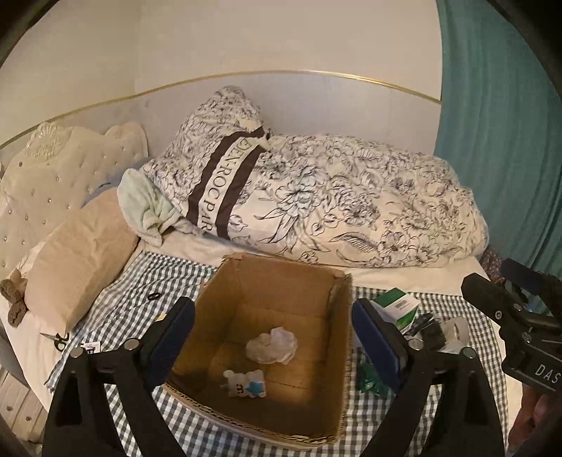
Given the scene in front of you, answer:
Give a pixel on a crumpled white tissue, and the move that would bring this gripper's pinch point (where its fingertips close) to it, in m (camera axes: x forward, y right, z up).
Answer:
[272, 346], offset (0.232, 0.000, -0.157)

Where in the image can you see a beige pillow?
[77, 260]

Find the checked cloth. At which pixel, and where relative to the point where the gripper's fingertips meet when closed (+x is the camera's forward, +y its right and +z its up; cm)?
(141,281), offset (38.2, -36.3, -7.6)

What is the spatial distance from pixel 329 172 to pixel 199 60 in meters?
1.16

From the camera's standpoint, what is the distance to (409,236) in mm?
525

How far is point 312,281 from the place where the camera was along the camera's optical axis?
15.02 inches

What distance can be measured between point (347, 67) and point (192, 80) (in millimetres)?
937

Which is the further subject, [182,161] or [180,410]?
[182,161]

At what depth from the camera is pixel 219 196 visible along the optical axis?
0.54 meters

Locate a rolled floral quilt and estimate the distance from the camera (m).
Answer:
(334, 204), 0.548 m

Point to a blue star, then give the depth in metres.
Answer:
[256,388], 0.292 metres

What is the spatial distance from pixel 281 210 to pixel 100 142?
4.288 ft

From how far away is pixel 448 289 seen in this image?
474 millimetres

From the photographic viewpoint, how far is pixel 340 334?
30.0 centimetres

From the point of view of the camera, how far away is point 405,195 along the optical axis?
2.060ft

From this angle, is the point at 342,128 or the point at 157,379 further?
the point at 342,128

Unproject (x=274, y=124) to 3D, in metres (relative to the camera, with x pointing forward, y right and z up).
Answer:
(1.114, 0.007, 0.666)

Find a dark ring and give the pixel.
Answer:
[153,296]

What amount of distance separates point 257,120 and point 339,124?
1.665ft

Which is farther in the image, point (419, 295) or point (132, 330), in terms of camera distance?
point (419, 295)

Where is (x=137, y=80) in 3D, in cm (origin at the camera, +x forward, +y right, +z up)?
(106.2, -103.7, 122.7)

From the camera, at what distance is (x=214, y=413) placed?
6.76 inches

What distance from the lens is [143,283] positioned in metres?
0.51
